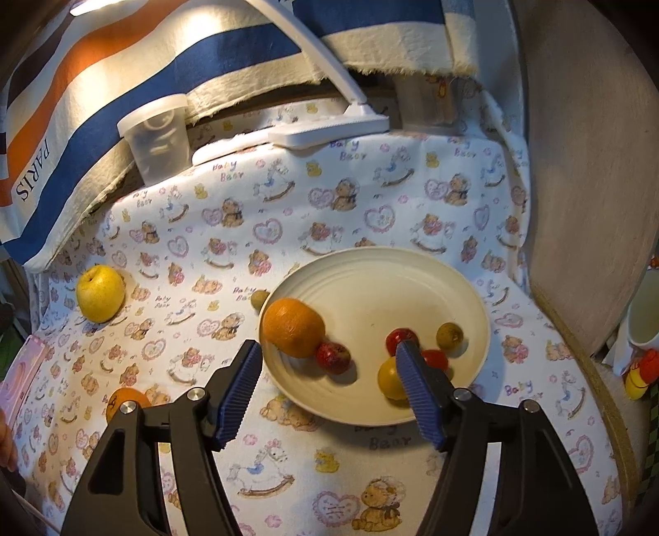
(1) What's the distance to the cream plate at (412, 280) from the camera position (inches)? Spell it out.
Solution: Ten inches.
(2) From the viewpoint of this shot, is the point at (202, 246) under 5.7 inches away?
Solution: No.
(3) Which of the two, the point at (325, 246) or the point at (493, 398), is further from the camera?
Solution: The point at (325, 246).
(4) I need to know: is the point at (252, 321) over 19 inches from the camera?
Solution: No.
(5) How far away from the viewer does the point at (452, 285) sit (inches)? Spell it out.
Solution: Nine inches.
